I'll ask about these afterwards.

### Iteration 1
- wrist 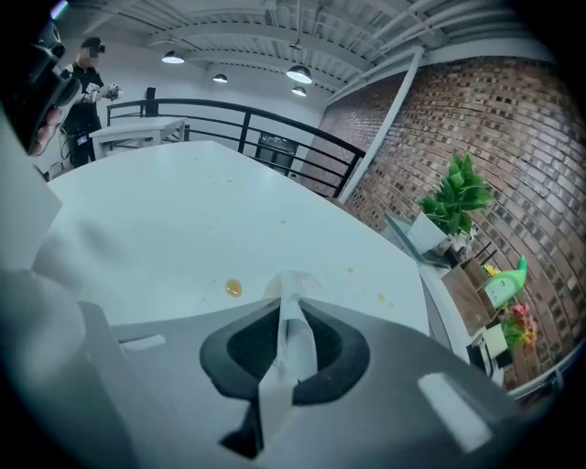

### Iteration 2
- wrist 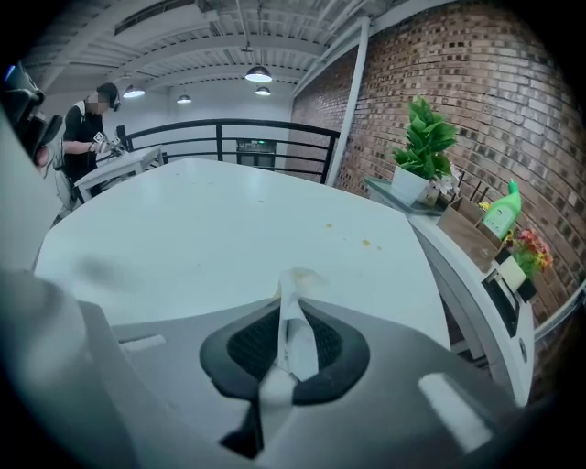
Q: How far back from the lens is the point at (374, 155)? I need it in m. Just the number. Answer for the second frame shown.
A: 1.074
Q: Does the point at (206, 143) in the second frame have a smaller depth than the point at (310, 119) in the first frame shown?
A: Yes
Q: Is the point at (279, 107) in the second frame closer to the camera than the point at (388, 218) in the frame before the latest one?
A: No
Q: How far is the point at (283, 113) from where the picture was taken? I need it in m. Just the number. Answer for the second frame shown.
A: 4.619
